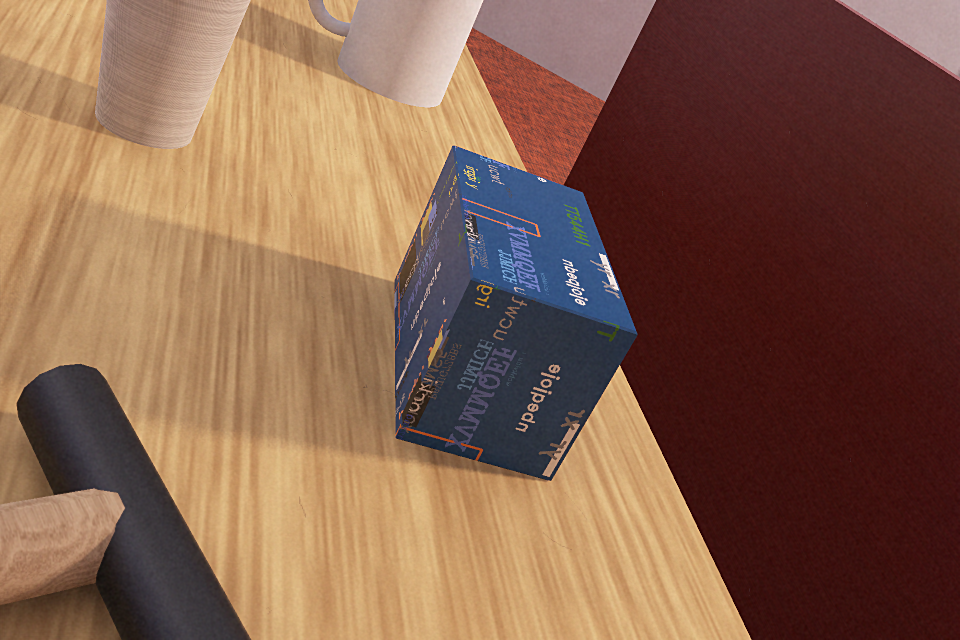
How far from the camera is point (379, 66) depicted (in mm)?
673

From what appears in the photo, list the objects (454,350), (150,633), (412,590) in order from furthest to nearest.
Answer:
(454,350) > (412,590) > (150,633)

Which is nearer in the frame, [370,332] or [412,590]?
[412,590]

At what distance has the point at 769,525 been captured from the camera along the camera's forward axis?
89.6 centimetres

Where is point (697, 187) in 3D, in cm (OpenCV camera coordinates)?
(25.3, -15.4, 114.5)

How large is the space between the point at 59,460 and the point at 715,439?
0.814m

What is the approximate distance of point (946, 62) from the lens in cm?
311.2

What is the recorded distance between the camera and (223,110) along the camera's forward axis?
555mm

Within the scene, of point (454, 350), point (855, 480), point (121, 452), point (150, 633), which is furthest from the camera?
point (855, 480)

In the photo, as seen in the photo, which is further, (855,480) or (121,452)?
(855,480)

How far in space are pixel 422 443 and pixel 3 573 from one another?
16.7 cm

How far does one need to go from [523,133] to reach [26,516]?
2723mm

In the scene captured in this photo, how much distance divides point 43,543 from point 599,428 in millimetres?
253

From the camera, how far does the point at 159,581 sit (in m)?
0.245

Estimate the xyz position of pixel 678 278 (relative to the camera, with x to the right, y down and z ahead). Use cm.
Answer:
(22.9, -4.8, 113.6)

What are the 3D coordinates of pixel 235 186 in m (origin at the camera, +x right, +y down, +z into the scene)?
(-0.121, -0.066, 0.487)

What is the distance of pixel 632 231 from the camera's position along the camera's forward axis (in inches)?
49.76

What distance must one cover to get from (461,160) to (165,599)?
0.239 meters

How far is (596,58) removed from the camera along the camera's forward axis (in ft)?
11.617

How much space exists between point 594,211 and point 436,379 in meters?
1.050

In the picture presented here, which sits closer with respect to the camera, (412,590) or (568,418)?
(412,590)

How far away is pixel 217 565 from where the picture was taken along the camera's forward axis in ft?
0.949

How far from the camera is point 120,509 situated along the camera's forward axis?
0.849 feet
